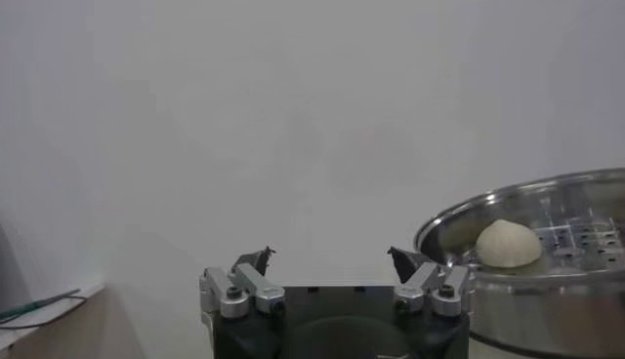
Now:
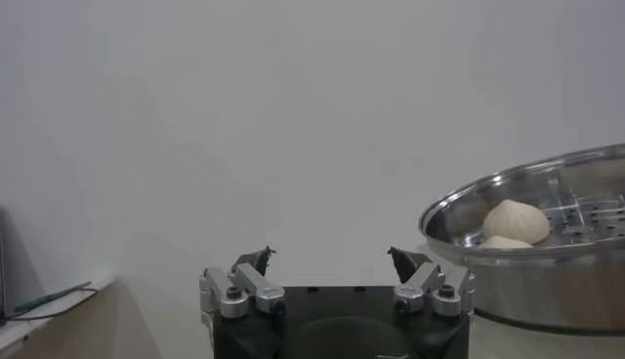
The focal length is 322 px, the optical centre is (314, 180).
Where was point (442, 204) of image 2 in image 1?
[437, 221]
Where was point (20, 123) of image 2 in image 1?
[14, 126]
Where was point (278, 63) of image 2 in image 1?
[277, 75]
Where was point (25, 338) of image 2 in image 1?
[11, 346]
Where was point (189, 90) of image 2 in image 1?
[187, 98]
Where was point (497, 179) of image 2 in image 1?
[491, 198]
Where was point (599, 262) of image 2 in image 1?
[593, 292]
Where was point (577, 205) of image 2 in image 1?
[568, 226]
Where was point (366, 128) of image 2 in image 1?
[363, 141]
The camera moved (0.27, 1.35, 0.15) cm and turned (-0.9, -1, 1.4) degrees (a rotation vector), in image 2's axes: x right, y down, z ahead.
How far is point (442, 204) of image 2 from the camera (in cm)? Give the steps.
Match in image 1: (437, 221)
Lens distortion: small
Corrected for the turn = (437, 221) rotated by (0.9, 1, -1.4) degrees = (444, 213)
Parallax in y = 213 - 204 = 9 px, too small to triangulate
Depth ≈ 44.3 cm
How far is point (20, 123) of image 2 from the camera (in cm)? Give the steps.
Match in image 1: (14, 126)
Lens distortion: small
Corrected for the turn = (14, 126) rotated by (0.9, 1, -1.4) degrees = (22, 129)
Parallax in y = 129 - 123 = 6 px, too small to triangulate
Depth ≈ 65.8 cm
